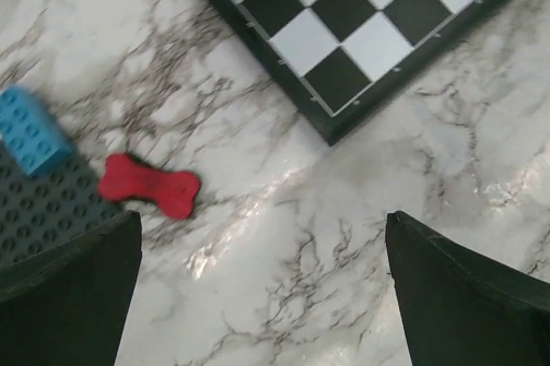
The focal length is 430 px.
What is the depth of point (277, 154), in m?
0.323
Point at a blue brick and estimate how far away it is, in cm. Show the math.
Location: (34, 139)
Edges: (1, 94), (54, 167)
Span in the image = sqrt((54 - 1)^2 + (167 - 94)^2) = 90 px
Physical span ≈ 6.6 cm
Depth = focal length * physical span / span in the image = 430 * 6.6 / 90 = 31.5 cm
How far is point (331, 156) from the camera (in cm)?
31.8
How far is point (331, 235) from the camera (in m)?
0.317
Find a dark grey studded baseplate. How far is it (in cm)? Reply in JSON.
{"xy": [2, 215], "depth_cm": 33.8}
